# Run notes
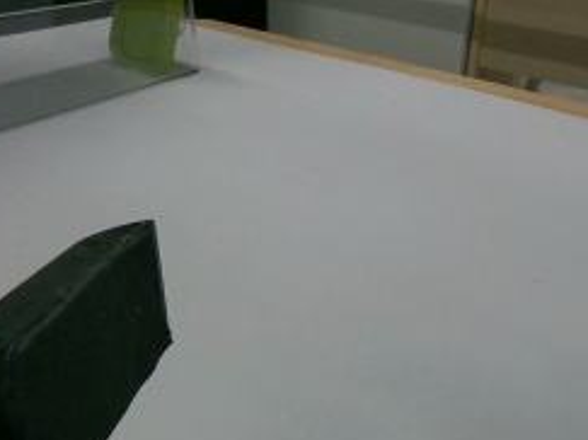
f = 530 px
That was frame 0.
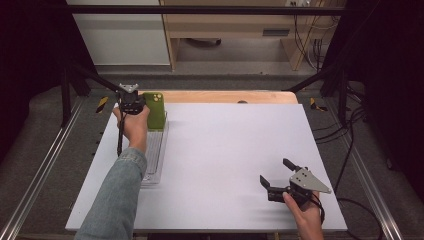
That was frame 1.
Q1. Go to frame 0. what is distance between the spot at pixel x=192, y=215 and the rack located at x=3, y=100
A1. Roughly 19.1 centimetres

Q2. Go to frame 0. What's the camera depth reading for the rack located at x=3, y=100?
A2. Roughly 38.5 centimetres

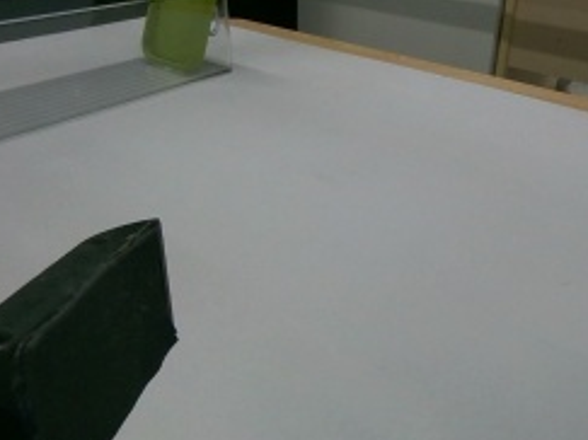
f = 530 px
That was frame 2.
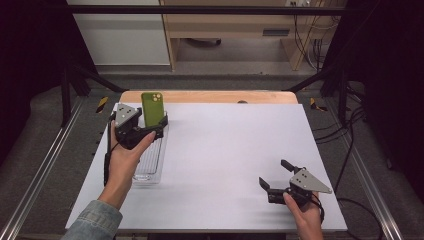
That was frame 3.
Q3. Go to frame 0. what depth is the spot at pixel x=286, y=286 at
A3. Roughly 23.6 centimetres

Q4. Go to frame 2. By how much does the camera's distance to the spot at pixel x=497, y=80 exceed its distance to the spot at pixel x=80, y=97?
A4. Roughly 10.3 centimetres

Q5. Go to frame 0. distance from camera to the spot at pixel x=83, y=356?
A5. Roughly 7.3 centimetres

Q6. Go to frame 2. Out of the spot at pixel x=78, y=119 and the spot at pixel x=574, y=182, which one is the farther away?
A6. The spot at pixel x=78, y=119

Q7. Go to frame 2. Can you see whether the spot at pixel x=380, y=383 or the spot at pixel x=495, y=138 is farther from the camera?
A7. The spot at pixel x=495, y=138

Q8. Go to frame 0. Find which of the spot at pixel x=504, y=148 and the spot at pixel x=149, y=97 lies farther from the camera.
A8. The spot at pixel x=149, y=97

